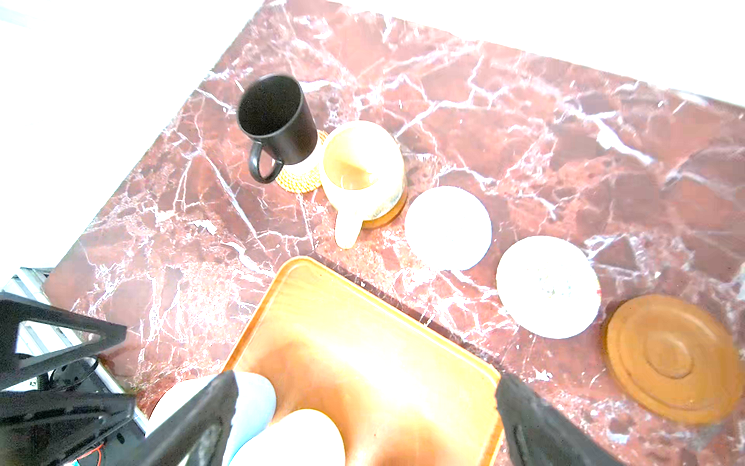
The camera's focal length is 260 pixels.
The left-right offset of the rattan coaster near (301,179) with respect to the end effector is 9 centimeters to the left.
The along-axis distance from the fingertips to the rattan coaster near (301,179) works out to 34 centimeters.
